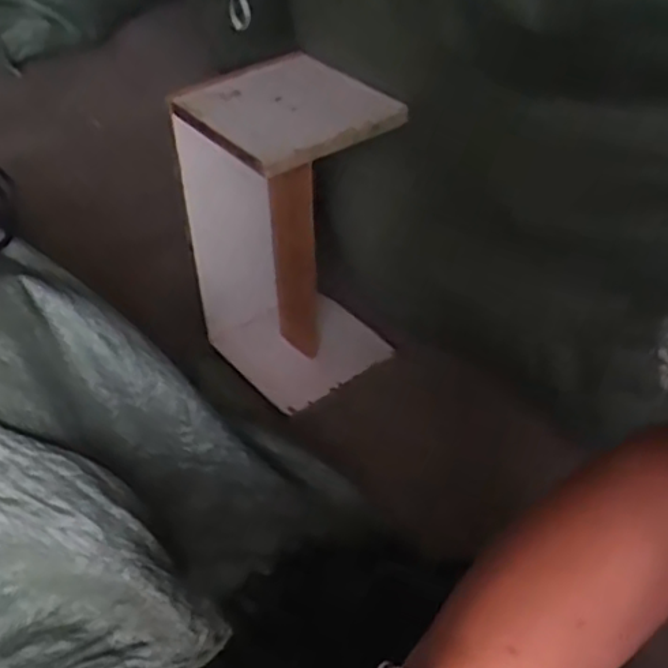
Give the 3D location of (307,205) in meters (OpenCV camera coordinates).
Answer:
(-0.038, -0.182, 1.082)

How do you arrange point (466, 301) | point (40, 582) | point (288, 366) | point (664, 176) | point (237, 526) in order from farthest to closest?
1. point (288, 366)
2. point (466, 301)
3. point (237, 526)
4. point (664, 176)
5. point (40, 582)

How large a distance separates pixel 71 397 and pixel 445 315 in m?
0.600

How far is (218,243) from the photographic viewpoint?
107.9 cm

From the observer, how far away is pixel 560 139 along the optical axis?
0.823 meters

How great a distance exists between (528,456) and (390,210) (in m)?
0.399

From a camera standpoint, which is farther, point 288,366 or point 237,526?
point 288,366

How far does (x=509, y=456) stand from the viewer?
3.433ft

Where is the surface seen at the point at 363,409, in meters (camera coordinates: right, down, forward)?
(0.043, 0.111, 1.120)

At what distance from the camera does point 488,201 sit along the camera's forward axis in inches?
38.62

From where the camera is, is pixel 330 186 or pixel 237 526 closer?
pixel 237 526

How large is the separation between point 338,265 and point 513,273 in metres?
0.309

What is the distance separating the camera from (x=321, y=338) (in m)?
1.228

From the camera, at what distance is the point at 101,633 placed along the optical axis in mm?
677

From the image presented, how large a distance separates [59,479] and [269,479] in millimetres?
311

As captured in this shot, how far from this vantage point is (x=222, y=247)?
1084mm

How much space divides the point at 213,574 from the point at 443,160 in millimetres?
577

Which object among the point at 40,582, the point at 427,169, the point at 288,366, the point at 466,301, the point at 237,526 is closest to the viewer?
the point at 40,582

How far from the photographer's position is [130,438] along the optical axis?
0.853 m

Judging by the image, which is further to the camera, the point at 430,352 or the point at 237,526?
the point at 430,352

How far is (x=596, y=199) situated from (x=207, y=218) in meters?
0.501

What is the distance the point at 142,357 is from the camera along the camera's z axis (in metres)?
0.843

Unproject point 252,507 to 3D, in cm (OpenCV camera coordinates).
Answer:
(-9.6, 20.5, 89.9)
